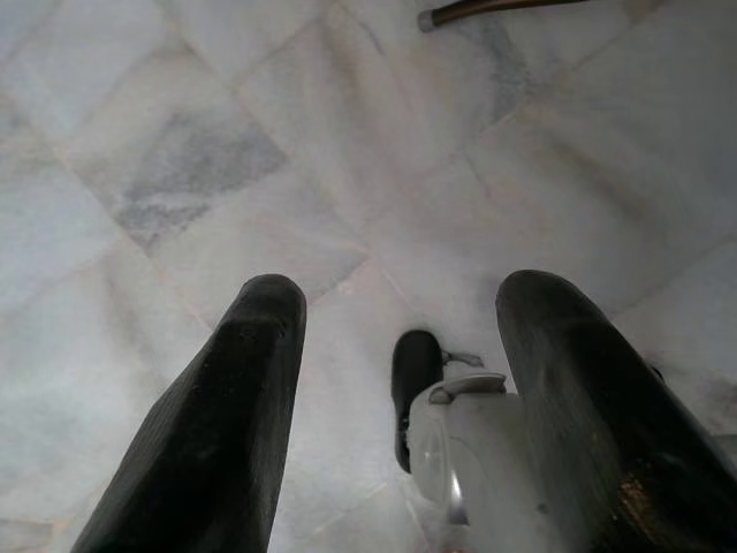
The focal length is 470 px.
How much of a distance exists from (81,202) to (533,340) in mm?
737

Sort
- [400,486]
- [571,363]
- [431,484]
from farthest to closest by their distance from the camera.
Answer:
[400,486] → [431,484] → [571,363]

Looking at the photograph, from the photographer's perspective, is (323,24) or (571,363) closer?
(571,363)

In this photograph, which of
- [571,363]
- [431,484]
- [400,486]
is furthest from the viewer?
[400,486]

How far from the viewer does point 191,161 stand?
66.0 cm

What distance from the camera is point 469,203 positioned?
0.65 m

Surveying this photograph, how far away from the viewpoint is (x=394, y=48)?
66.0 cm

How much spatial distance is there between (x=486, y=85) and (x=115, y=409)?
690mm

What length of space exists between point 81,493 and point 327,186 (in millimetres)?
553

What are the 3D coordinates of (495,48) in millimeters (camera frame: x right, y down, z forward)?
(175, -316, 658)

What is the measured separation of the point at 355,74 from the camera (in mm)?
659

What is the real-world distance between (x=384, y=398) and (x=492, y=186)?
0.33m

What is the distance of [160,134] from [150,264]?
184 mm

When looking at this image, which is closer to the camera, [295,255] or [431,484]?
[431,484]

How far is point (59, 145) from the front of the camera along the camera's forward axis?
666 millimetres

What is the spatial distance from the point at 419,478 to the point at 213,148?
1.700 ft

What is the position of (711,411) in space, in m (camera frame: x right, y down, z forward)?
(0.469, 0.189, 0.645)

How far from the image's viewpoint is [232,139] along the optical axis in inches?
25.95

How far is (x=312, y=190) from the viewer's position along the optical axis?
25.80 inches

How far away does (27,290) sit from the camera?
0.67m

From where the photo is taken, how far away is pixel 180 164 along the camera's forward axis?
661 mm

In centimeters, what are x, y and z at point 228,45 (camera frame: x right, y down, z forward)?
(-20.1, -32.3, 66.4)
